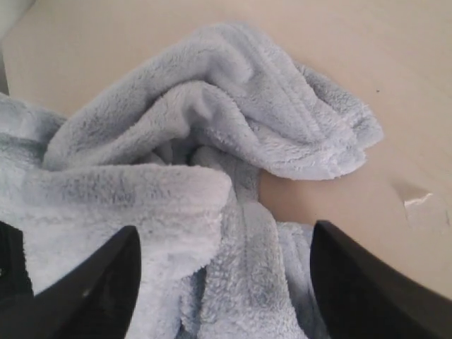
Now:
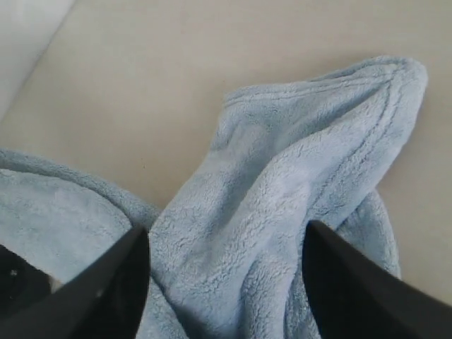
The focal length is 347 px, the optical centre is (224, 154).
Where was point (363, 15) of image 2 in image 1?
out of view
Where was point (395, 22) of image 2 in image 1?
out of view
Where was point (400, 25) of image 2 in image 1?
out of view
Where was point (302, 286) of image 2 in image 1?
on the gripper
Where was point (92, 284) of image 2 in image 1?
on the gripper
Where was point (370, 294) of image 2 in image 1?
on the gripper
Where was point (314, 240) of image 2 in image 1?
on the gripper
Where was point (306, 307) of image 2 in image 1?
on the gripper
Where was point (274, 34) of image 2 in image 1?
out of view
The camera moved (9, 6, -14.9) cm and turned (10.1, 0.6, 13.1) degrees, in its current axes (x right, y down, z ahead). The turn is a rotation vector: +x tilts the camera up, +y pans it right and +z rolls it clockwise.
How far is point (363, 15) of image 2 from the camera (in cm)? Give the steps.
In image 1: out of view, so can't triangulate
Estimated depth ≈ 31.0 cm
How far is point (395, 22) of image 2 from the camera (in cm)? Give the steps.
In image 1: out of view, so can't triangulate
Estimated depth ≈ 28.9 cm
